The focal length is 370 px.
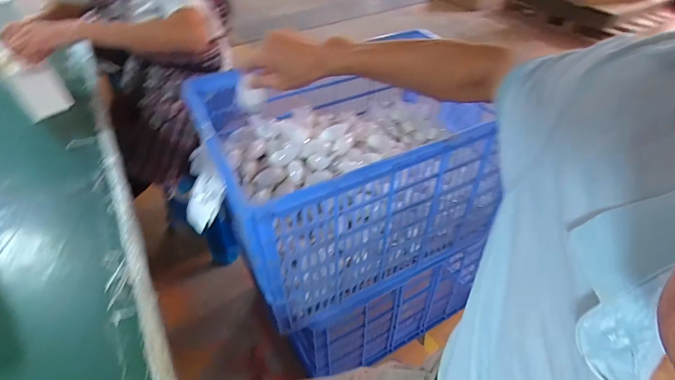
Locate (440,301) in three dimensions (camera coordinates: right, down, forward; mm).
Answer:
(337, 366, 1224)

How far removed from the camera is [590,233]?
20.7 cm

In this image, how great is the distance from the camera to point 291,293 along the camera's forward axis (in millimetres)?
738

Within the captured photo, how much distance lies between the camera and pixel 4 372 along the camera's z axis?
454 millimetres

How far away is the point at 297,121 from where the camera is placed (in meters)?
0.859

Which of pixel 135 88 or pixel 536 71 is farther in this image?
pixel 135 88

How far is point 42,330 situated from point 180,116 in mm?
688

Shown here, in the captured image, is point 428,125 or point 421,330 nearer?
point 428,125

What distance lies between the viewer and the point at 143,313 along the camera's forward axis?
500mm

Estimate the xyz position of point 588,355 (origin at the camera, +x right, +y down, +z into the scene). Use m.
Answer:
(0.129, 0.085, 0.191)

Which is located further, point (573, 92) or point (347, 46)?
point (347, 46)

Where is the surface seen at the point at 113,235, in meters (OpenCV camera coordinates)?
(-0.360, 0.073, 0.600)

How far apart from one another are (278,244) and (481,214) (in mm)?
593

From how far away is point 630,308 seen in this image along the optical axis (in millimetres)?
181

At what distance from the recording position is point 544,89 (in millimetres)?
326

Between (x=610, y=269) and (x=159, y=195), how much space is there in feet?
5.547

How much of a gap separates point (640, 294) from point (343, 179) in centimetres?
45.9

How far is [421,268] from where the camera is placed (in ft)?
3.233

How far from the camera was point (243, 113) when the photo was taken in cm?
92.1

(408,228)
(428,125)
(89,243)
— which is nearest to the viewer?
(89,243)

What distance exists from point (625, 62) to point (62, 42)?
38.80 inches

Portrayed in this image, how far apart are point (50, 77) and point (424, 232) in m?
0.901

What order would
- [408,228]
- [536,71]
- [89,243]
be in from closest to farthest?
[536,71]
[89,243]
[408,228]
